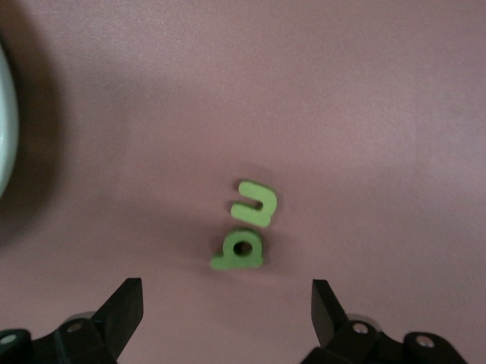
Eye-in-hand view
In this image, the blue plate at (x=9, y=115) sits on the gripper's left.
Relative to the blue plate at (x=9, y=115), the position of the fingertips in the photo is lower.
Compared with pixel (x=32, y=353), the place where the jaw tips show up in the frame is higher.
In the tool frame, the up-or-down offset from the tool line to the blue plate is 0.098 metres up.
